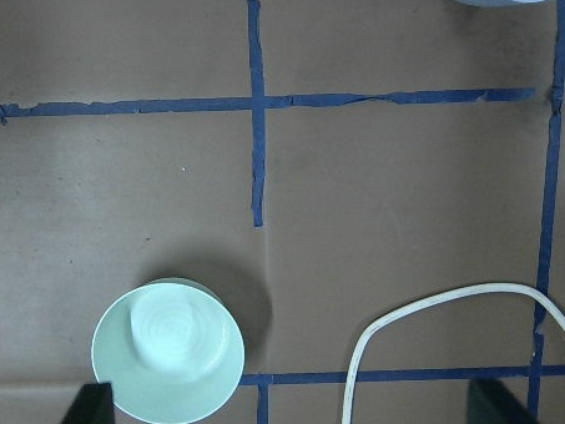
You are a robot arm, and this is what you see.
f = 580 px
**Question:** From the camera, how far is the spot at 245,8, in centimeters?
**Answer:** Looks like 43.2cm.

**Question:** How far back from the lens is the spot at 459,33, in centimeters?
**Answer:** It's 44.7cm away.

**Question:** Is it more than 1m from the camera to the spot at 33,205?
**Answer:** No

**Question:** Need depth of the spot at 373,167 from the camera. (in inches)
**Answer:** It's roughly 18.4in from the lens.

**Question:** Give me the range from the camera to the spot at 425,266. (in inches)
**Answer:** About 19.3in from the camera.

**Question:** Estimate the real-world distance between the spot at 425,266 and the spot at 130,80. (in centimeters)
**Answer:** Around 28.5cm, point to point.

